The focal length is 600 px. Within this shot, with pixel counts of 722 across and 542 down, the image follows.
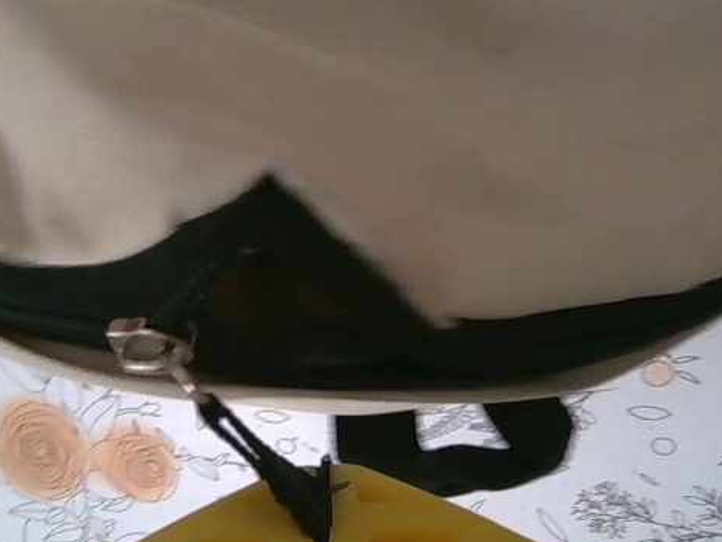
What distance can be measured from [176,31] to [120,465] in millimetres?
151

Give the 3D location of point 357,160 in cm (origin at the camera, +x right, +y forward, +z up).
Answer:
(-0.1, 15.5, 2.8)

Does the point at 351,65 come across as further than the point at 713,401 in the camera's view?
No

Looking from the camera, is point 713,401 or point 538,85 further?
point 713,401

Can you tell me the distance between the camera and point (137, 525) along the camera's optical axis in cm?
21.5

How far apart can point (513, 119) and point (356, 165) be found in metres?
0.04

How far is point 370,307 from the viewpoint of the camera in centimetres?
13.5

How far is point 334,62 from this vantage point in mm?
158

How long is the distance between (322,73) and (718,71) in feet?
0.33

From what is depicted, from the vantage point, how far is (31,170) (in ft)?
0.46

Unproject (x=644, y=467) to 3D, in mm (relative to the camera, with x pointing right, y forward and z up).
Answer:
(85, 188, -59)

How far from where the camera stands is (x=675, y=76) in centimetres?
15.6

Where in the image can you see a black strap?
(457,453)

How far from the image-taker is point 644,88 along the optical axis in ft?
0.51

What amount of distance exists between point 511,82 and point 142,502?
0.611 feet

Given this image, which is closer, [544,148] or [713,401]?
[544,148]

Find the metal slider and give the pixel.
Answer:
[145, 345]

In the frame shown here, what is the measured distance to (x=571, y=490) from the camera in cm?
19.2

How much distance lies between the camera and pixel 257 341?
0.422 ft
